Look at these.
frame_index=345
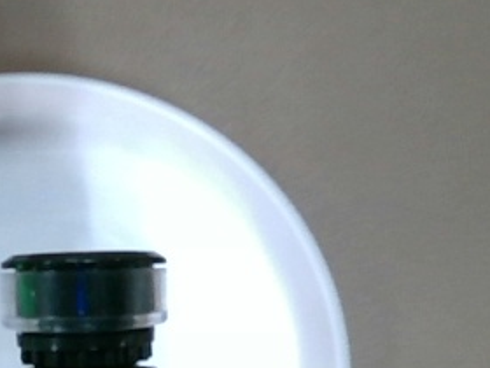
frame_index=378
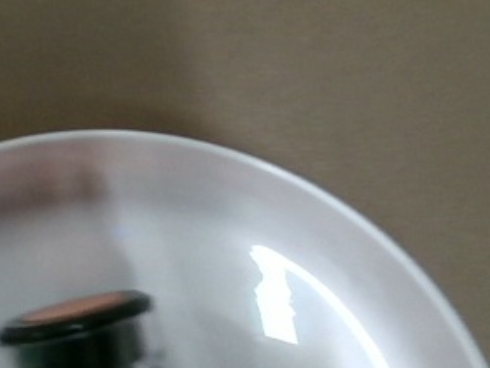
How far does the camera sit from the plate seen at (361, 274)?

15.8 centimeters

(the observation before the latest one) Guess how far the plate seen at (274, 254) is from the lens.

20.9 centimeters

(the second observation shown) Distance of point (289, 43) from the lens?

16.8 centimeters

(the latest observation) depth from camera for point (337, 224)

15.5 centimeters

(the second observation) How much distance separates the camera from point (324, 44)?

16.9 centimeters

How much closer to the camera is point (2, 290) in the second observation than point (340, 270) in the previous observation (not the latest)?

7.6 centimeters

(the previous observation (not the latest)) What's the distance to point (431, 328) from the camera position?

23.7 centimeters

